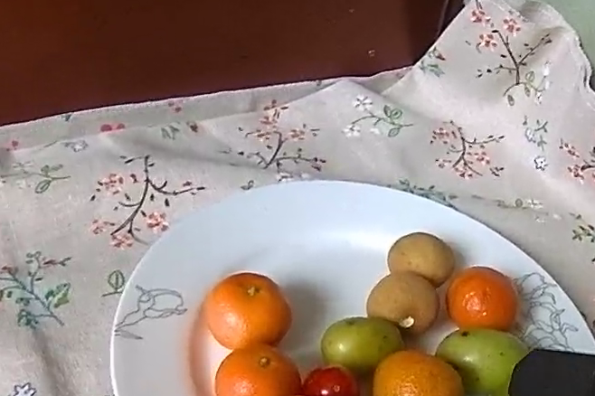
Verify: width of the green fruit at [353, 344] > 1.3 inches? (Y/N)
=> N
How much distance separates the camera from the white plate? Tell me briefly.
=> It's about 12.4 inches away.
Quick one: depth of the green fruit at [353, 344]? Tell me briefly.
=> Estimated at 9.9 inches.
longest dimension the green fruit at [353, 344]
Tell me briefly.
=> Roughly 1.2 inches.
